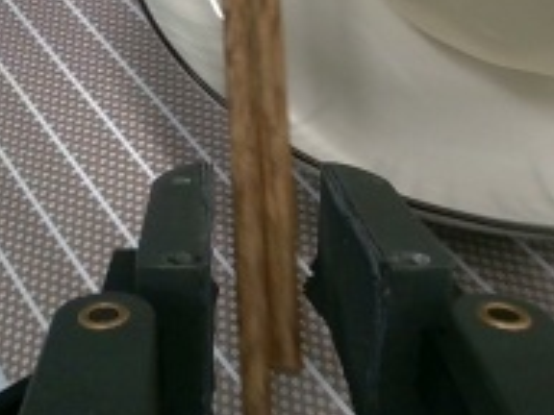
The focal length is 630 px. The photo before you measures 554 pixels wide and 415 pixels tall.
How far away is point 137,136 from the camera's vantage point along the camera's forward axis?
0.149m

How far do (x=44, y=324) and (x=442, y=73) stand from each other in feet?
0.342

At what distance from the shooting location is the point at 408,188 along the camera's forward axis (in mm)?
126

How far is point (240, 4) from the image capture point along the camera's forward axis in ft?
0.329

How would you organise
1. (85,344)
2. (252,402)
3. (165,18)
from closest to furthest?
1. (85,344)
2. (252,402)
3. (165,18)

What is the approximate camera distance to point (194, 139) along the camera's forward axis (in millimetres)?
148

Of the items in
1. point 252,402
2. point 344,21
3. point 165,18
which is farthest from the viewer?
point 344,21

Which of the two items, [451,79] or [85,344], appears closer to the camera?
[85,344]

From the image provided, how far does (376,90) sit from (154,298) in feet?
0.293

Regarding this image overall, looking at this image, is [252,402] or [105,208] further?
[105,208]

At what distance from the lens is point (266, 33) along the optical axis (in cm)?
9.8

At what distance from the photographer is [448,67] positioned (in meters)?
0.147

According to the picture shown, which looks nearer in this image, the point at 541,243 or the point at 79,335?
the point at 79,335

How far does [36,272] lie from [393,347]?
0.296 feet

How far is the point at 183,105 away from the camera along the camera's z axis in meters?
0.153

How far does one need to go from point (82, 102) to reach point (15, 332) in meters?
0.059

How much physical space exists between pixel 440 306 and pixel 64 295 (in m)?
0.088

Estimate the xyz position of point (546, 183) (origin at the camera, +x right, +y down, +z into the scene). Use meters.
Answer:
(0.053, -0.005, 0.131)

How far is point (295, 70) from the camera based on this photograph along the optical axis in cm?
14.7

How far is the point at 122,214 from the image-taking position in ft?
0.460

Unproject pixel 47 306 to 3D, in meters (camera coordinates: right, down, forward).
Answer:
(-0.049, 0.021, 0.132)

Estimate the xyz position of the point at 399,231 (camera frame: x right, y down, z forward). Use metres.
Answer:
(0.015, 0.003, 0.079)
